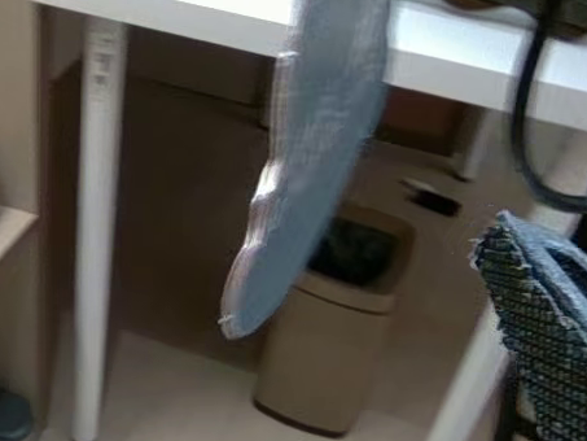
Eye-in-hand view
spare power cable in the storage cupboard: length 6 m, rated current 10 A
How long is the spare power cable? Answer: 6 m
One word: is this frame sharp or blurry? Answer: Blurry
Is the spot at x=78, y=205 set back farther from the camera than the beige bin near x=329, y=361? (yes/no) Answer: No
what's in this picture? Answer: A blurry view of a white table with a beige bin on the floor beneath it, a grey-blue elongated item hanging in front, and a textured dark piece at the right edge.
Please give distance of the spot at x=23, y=330 from the beige bin near x=329, y=361. Answer: 0.44 m
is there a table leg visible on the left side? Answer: Yes, a white leg runs down the left side under the tabletop.
depth check: the spot at x=443, y=297 vs the spot at x=404, y=187, which is farther Answer: The spot at x=404, y=187
